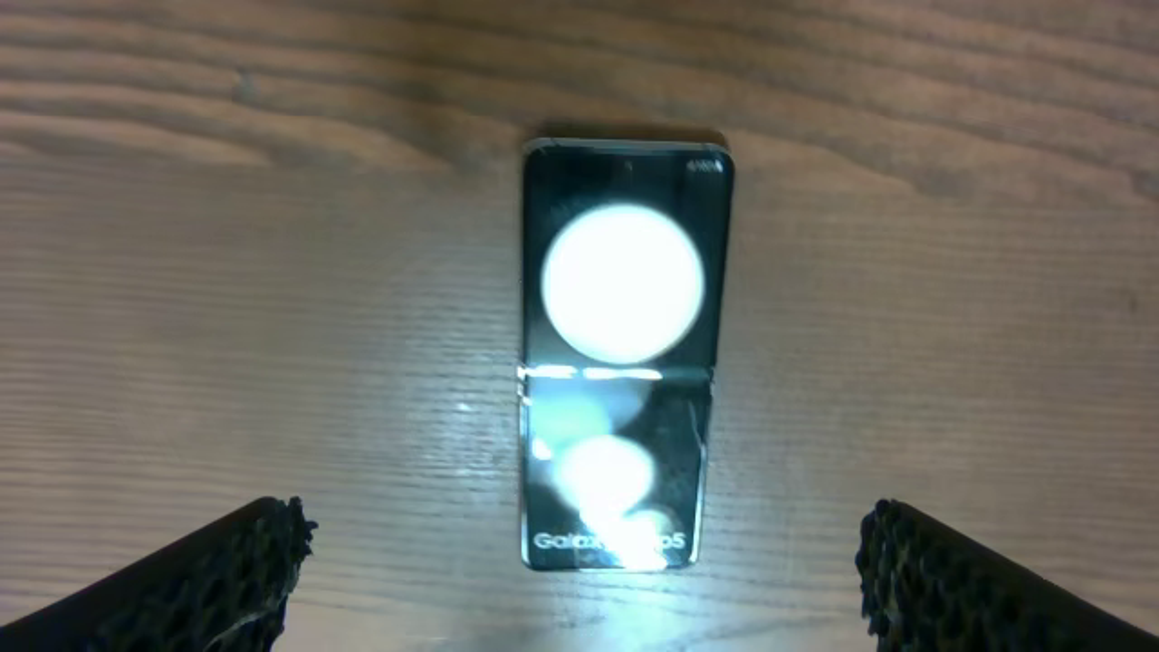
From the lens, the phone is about 8 inches away.
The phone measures 3 inches across.
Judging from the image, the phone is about 6 inches long.
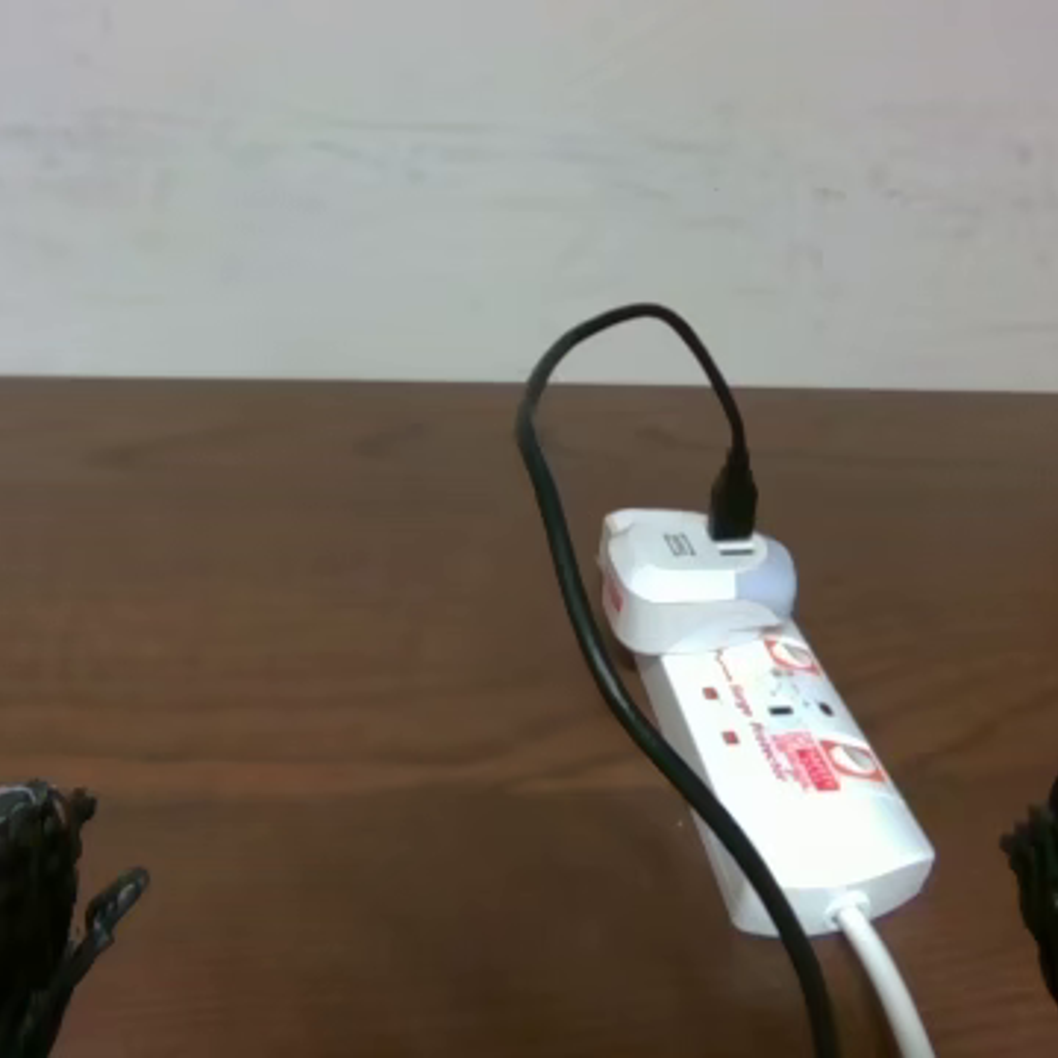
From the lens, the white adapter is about 13 inches away.
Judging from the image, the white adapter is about 6 inches long.
